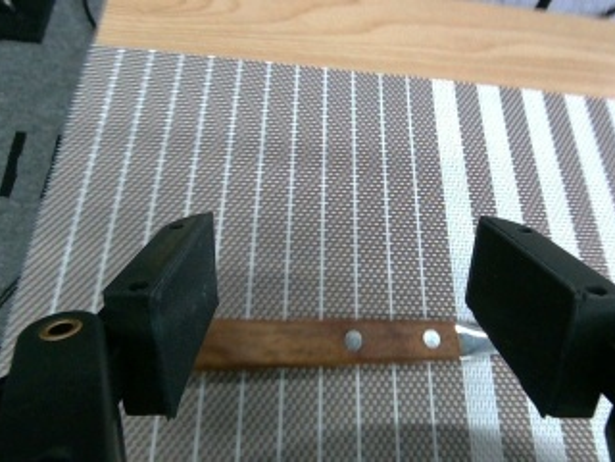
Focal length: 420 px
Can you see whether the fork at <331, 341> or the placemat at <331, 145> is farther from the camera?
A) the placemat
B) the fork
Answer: A
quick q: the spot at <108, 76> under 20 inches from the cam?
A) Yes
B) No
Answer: A
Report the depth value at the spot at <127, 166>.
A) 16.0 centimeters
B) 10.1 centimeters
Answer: A
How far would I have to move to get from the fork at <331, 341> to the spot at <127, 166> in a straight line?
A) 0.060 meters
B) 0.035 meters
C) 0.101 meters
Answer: C
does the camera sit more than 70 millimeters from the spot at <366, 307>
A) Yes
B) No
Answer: A
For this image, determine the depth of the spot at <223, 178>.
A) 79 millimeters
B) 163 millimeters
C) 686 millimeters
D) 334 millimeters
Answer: B
